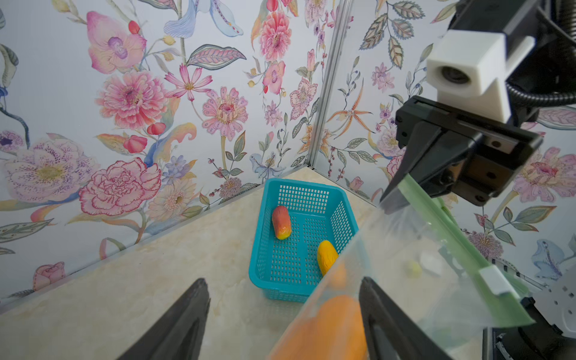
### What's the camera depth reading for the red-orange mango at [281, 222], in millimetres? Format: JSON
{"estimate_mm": 589}

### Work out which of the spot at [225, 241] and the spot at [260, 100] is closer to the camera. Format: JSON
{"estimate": "spot at [225, 241]"}

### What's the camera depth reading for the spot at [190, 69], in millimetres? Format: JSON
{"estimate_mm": 461}

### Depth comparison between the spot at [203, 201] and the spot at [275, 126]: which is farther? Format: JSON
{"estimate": "spot at [275, 126]"}

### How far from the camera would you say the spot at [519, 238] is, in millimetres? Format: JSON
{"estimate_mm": 607}

